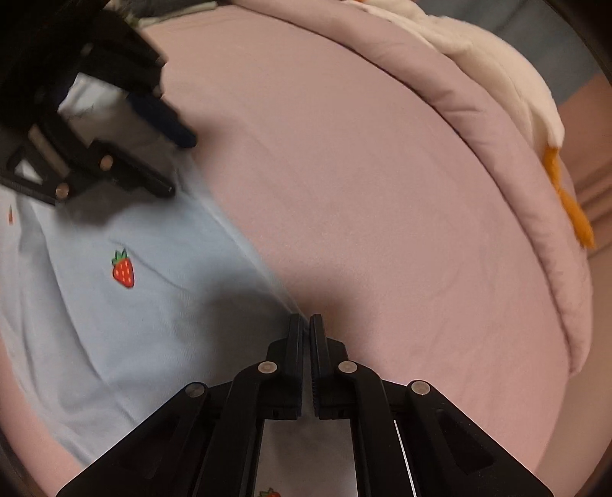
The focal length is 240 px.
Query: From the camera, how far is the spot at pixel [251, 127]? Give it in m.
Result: ~0.148 meters
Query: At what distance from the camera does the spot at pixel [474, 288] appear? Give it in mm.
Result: ~161 millimeters
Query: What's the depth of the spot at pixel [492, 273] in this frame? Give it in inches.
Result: ~6.9 inches
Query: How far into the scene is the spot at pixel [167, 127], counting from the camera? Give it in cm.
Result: ~10.2 centimeters
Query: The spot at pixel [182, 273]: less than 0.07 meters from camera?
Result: Nope
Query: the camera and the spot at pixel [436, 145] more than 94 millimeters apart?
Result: Yep
